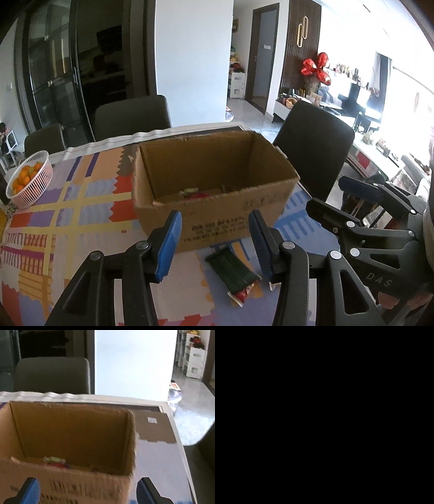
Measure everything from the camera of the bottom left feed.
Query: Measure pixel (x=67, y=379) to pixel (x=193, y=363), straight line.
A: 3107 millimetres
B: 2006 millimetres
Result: A: 3107 millimetres
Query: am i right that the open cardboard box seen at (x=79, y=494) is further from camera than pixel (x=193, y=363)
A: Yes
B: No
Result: B: No
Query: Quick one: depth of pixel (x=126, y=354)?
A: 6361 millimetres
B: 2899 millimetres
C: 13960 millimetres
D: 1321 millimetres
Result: D: 1321 millimetres
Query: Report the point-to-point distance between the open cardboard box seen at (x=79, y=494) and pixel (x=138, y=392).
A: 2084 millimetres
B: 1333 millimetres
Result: B: 1333 millimetres
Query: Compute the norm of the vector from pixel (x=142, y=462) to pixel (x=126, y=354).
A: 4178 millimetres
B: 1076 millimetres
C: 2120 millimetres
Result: B: 1076 millimetres
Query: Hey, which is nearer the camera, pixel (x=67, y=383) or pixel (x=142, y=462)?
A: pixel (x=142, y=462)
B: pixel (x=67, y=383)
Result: A: pixel (x=142, y=462)
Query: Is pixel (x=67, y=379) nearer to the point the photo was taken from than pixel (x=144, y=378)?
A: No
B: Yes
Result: B: Yes
